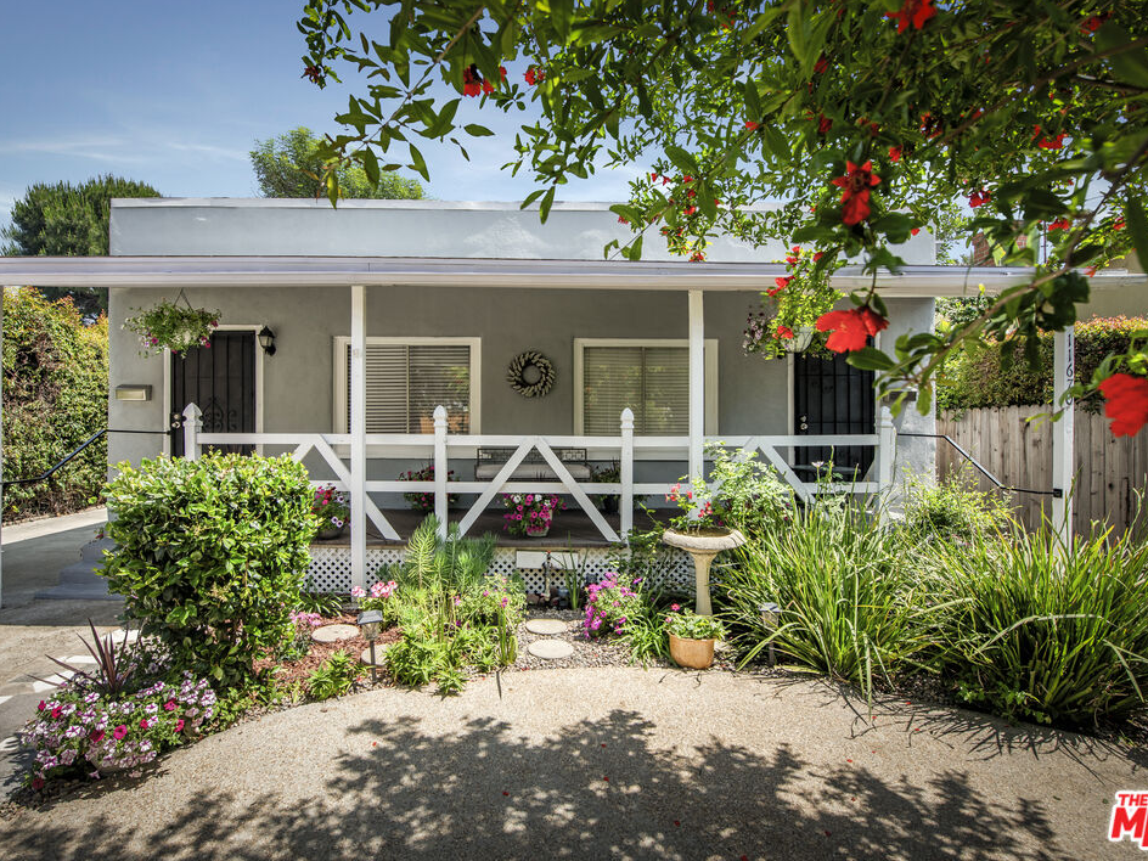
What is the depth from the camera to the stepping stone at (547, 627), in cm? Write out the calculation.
Edges: (525, 626), (568, 627)
Physical size parallel to the image plane ≈ 33.1 cm
Apparent size = √((568 - 525)² + (627 - 626)²) = 43 px
Focal length ≈ 610 px
Depth = focal length × physical size / apparent size = 610 × 33.1 / 43 = 469.6 cm
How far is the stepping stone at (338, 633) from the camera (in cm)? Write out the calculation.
Edges: (311, 635), (359, 630)
Physical size parallel to the image plane ≈ 35.8 cm
Apparent size = √((359 - 311)² + (635 - 630)²) = 48 px
Depth = focal length × physical size / apparent size = 610 × 35.8 / 48 = 455.0 cm
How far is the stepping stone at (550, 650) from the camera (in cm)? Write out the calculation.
Edges: (527, 649), (573, 649)
Physical size parallel to the image plane ≈ 33.1 cm
Apparent size = 573 - 527 = 46 px
Depth = focal length × physical size / apparent size = 610 × 33.1 / 46 = 438.9 cm
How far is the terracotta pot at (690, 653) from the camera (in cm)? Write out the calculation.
Edges: (669, 649), (714, 655)
Physical size parallel to the image plane ≈ 30.0 cm
Apparent size = √((714 - 669)² + (655 - 649)²) = 45 px
Depth = focal length × physical size / apparent size = 610 × 30.0 / 45 = 406.7 cm
